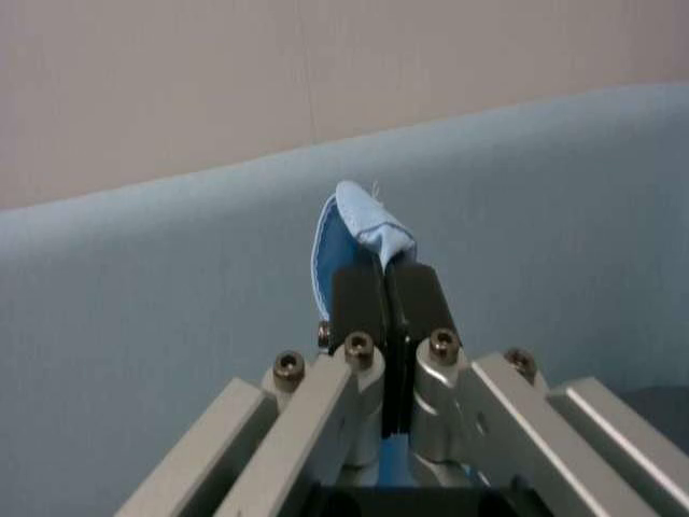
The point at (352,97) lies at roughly 55 cm from the camera.
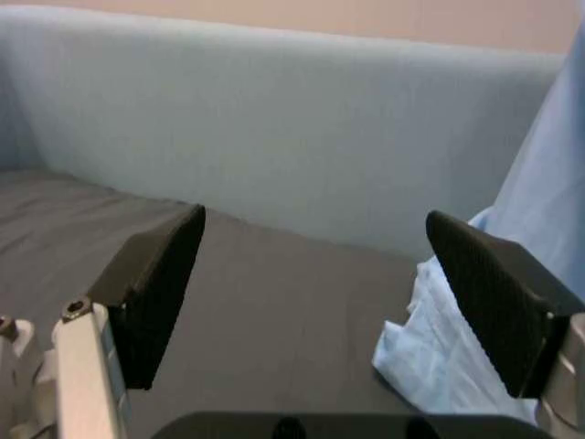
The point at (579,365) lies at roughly 7 cm from the camera.
